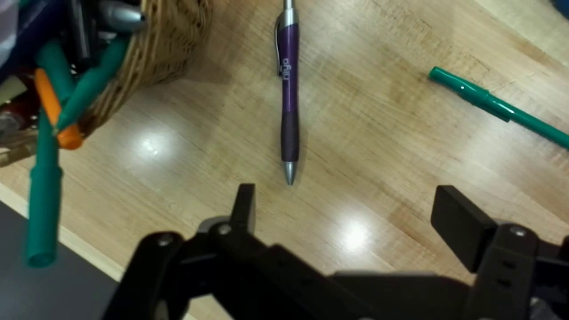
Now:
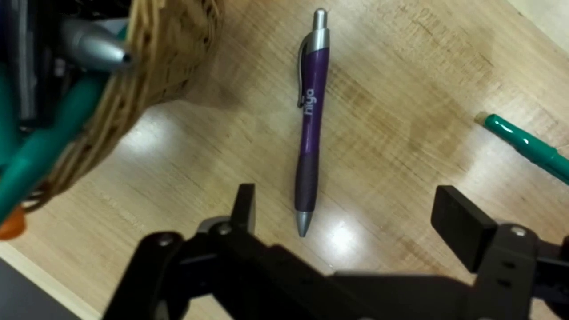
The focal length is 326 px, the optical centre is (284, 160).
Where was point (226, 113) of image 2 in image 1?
[220, 87]
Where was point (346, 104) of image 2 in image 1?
[317, 70]
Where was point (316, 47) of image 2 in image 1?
[287, 23]
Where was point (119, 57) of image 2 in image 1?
[138, 17]
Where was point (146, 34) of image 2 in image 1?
[153, 5]
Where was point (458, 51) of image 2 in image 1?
[403, 18]
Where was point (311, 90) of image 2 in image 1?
[286, 59]
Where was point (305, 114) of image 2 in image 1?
[283, 79]
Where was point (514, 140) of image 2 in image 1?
[456, 87]
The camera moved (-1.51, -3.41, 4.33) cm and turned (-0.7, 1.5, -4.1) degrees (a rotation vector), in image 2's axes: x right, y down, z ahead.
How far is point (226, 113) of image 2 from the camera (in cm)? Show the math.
Match in image 1: (220, 87)
Lens distortion: small
Without the rotation = (220, 87) rotated by (0.7, -1.5, 4.1) degrees = (216, 78)
Parallax in y = 78 - 113 = -35 px
Pixels from centre = 78 - 160 = -82 px
Depth = (focal length * move down - pixels from centre * move ahead) / parallax = (326 * (-3.41) - (-82) * 4.33) / (-35) = (-1111.66 - (-355.06)) / (-35) = -756.6 / (-35) = 21.6 cm
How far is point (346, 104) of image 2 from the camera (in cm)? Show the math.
Match in image 1: (317, 70)
Lens distortion: small
Without the rotation = (317, 70) rotated by (0.7, -1.5, 4.1) degrees = (315, 68)
Parallax in y = 68 - 104 = -36 px
Pixels from centre = 68 - 160 = -92 px
Depth = (focal length * move down - pixels from centre * move ahead) / parallax = (326 * (-3.41) - (-92) * 4.33) / (-36) = (-1111.66 - (-398.36)) / (-36) = -713.3 / (-36) = 19.8 cm
